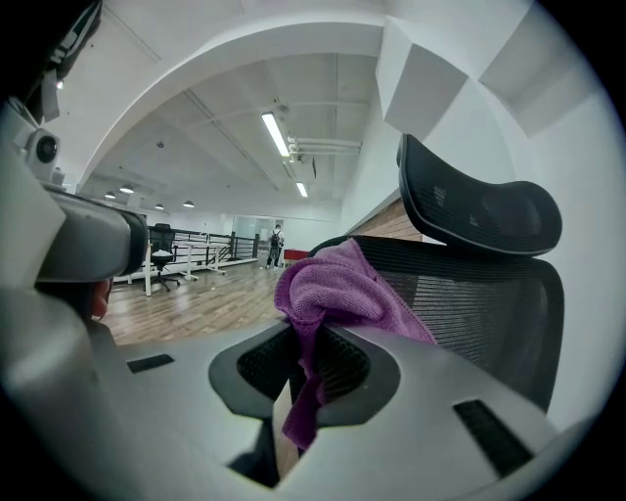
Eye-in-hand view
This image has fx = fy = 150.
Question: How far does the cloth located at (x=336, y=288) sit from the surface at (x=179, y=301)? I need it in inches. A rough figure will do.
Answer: ~99 in.

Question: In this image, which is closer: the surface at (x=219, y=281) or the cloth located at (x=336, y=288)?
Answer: The cloth located at (x=336, y=288).

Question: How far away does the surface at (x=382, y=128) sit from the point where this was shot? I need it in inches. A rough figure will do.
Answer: ~43 in.

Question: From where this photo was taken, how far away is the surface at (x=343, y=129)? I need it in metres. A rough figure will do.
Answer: ~2.18 m.

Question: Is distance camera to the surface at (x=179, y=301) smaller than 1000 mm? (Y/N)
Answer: N.

